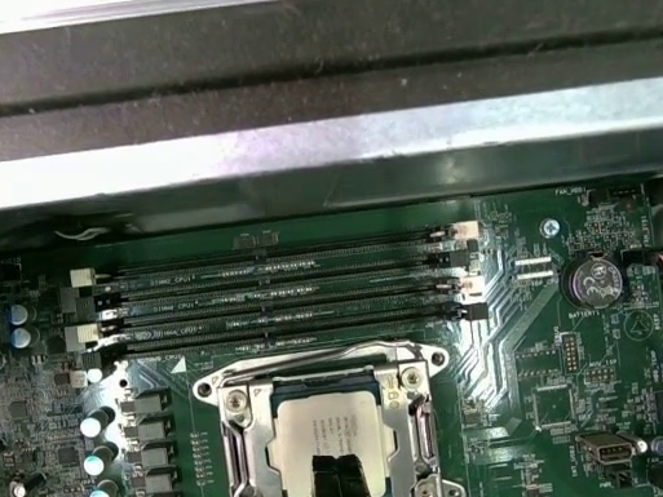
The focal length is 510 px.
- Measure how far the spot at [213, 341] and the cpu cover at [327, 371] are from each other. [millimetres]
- 47 mm
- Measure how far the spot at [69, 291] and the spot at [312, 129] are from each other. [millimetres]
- 169 mm
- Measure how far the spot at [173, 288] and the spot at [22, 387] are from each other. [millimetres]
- 73 mm
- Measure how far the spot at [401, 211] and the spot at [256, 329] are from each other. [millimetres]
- 75 mm
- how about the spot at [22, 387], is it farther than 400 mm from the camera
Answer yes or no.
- no
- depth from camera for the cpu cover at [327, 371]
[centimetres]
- 20.1 cm
